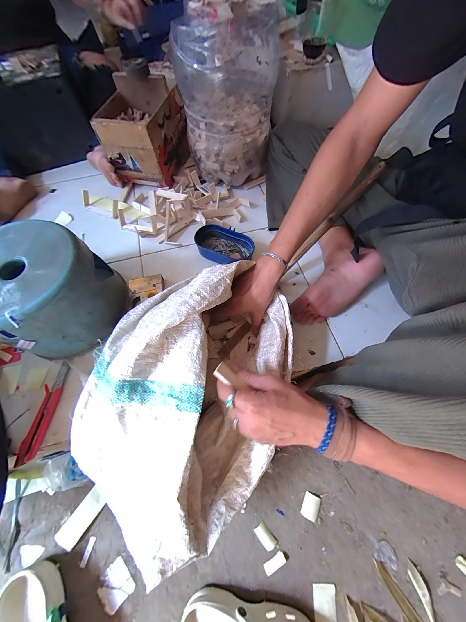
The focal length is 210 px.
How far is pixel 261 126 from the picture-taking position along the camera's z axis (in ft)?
1.836

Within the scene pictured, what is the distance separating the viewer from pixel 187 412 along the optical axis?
0.269m

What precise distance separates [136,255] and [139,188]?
0.847 feet

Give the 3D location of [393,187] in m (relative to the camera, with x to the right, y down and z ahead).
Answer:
(0.324, -0.248, 0.419)

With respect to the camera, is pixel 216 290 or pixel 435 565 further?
pixel 435 565

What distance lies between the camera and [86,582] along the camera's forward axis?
0.389 metres

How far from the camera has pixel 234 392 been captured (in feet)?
0.886

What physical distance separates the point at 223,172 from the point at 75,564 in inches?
37.27

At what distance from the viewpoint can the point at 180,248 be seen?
0.572 m

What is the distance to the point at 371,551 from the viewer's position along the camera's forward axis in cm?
42.9

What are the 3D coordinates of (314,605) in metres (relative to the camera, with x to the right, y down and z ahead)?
(0.158, 0.570, 0.404)

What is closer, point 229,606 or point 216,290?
point 216,290

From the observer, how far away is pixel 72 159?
0.721 metres

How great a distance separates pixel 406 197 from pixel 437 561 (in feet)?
2.382

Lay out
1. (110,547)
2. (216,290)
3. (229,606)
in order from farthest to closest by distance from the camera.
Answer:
1. (110,547)
2. (229,606)
3. (216,290)

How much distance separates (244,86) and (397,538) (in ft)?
3.766

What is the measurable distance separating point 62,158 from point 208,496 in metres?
1.046

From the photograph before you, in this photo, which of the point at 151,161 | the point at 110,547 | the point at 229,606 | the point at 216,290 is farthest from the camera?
the point at 151,161

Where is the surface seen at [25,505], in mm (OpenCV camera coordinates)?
(-431, 403, 433)

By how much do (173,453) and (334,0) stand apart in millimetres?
993

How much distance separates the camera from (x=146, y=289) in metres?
0.493

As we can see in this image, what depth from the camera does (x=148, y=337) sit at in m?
0.281
